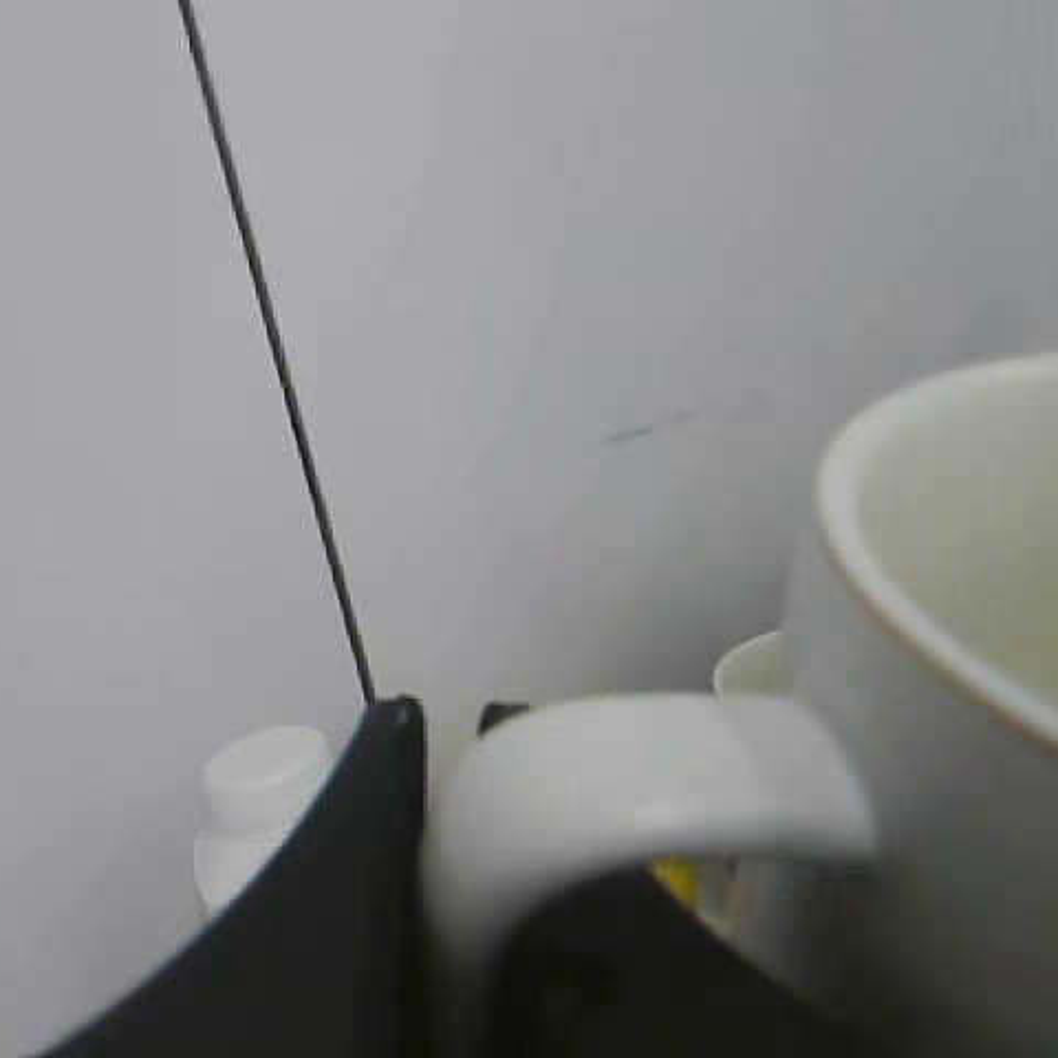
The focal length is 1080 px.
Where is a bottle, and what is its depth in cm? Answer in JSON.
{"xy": [263, 781], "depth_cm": 33.4}
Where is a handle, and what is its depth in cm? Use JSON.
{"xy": [587, 787], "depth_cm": 7.7}
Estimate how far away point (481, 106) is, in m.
0.41
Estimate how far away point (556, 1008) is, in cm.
6.6
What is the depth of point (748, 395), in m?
0.46
